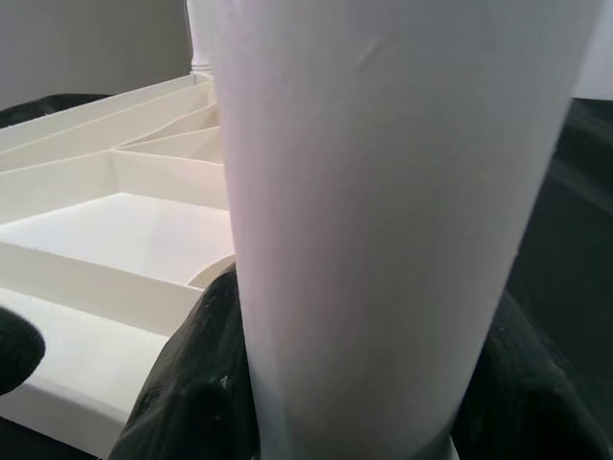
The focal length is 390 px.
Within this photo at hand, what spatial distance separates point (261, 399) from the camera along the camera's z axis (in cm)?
6.0

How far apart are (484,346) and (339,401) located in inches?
0.91

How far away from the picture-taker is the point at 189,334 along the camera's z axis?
6.3 cm

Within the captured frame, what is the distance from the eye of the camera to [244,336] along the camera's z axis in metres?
0.061

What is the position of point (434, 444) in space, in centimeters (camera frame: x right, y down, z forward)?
(2.0, 3.4, 6.0)

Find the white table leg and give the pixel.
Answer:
(383, 220)

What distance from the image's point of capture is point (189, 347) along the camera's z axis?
60mm

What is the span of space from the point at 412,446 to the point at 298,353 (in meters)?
0.024

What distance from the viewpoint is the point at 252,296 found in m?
0.057

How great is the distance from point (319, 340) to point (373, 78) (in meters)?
0.035

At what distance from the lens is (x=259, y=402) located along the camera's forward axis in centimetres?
6.1

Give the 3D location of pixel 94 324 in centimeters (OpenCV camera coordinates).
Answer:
(-10.0, 4.7, 18.4)

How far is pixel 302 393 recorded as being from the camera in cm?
5.7

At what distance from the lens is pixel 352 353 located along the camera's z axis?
0.052 meters

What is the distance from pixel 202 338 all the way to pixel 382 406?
0.029 meters
